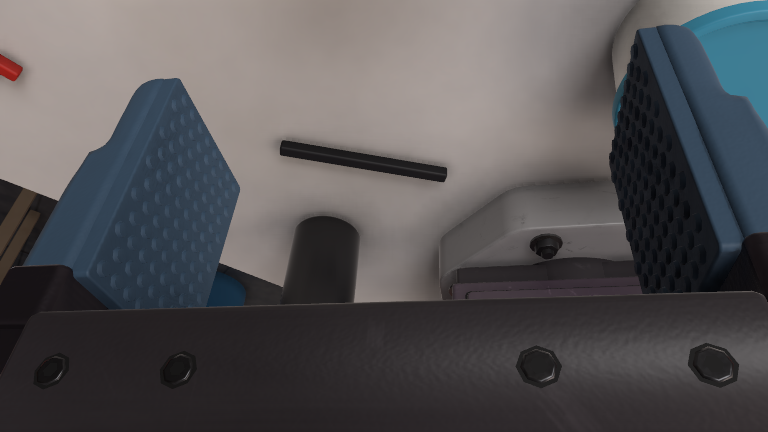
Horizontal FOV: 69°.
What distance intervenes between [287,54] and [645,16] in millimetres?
223

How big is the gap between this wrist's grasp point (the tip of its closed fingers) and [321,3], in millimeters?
247

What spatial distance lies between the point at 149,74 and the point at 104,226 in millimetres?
339

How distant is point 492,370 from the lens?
0.204 ft

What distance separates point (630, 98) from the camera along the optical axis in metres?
0.113

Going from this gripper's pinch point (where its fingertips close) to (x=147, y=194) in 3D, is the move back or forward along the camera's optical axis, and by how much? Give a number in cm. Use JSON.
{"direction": "back", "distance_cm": 2.1}

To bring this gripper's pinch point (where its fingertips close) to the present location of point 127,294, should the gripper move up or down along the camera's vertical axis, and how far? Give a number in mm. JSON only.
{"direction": "down", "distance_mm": 36}

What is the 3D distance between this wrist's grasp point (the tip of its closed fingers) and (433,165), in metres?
0.324

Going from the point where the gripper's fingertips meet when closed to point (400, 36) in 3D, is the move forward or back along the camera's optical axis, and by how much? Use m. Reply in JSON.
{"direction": "forward", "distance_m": 0.231}

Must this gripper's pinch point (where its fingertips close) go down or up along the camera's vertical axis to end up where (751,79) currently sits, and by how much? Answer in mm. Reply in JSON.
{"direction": "up", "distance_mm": 51}

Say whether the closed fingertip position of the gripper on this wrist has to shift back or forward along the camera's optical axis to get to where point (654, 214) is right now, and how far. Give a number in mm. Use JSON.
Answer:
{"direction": "back", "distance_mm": 29}

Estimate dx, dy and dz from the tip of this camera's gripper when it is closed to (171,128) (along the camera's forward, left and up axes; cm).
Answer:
(-1.1, 5.0, -0.3)

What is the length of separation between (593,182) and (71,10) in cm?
39.9

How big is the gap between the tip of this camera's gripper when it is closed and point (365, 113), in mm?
290

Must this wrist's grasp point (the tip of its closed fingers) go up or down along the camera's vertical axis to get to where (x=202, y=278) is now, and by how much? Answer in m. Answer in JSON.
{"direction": "down", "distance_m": 0.036}

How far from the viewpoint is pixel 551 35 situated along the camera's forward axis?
13.92 inches

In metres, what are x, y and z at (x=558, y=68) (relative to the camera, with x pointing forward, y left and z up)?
(0.373, -0.117, 0.099)

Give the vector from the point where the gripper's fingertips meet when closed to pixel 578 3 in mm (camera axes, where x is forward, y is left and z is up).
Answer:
(206, -113, 106)

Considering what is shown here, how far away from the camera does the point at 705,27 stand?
272 mm

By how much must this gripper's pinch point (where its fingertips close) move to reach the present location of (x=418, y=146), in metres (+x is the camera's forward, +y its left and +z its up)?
(0.308, -0.022, 0.033)
